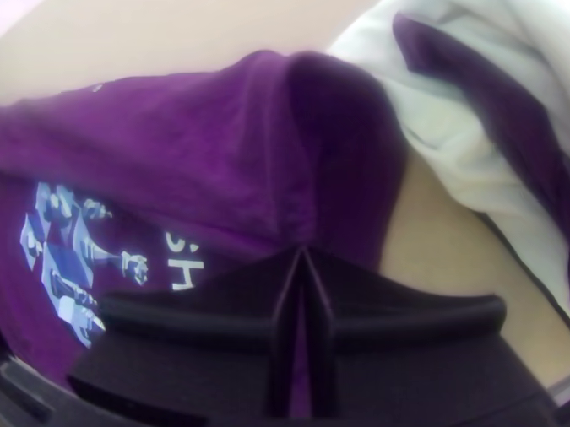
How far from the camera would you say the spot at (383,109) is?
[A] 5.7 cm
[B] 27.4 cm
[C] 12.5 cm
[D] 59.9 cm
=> [C] 12.5 cm
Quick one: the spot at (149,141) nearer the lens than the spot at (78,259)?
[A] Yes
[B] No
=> [A] Yes
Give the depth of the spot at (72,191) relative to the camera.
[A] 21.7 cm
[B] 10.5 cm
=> [A] 21.7 cm
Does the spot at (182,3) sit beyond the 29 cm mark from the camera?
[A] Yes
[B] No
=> [B] No
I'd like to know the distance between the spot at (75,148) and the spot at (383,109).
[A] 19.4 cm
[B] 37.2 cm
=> [A] 19.4 cm
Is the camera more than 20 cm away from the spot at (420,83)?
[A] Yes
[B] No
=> [B] No
